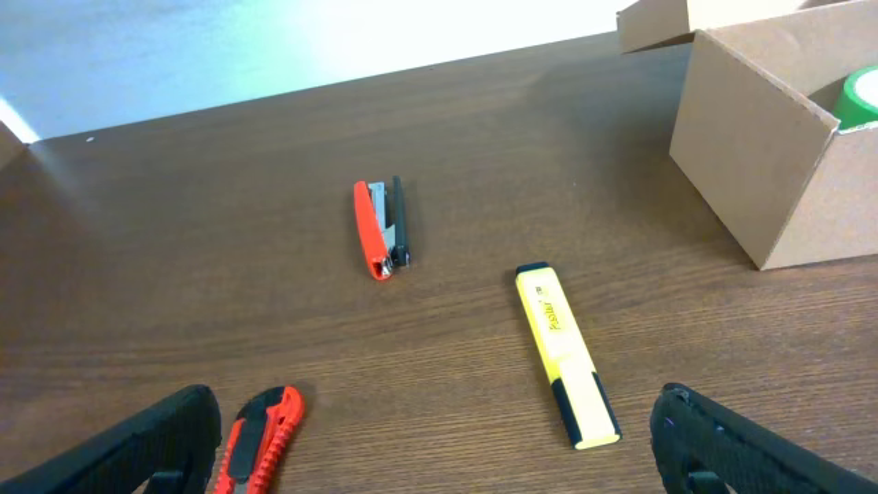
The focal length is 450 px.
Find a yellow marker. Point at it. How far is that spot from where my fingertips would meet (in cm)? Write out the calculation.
Where the fingertips would meet: pixel (434, 405), depth ≈ 9.5 cm
Yellow marker: pixel (583, 404), depth ≈ 21.8 cm
Ahead = object depth - fingertip depth = 21.8 - 9.5 = 12.3 cm
Right of the fingertips ≈ 7.2 cm
Down from the fingertips ≈ 4.3 cm
Total distance = sqrt(ahead^2 + right^2 + down^2) = sqrt(12.3^2 + 7.2^2 + 4.3^2) = 14.9 cm
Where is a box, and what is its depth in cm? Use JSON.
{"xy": [656, 22], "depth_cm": 34.9}
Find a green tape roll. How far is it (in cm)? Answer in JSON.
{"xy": [855, 110], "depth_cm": 29.8}
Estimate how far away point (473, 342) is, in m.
0.268
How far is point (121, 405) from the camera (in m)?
0.275
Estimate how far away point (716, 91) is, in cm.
28.7
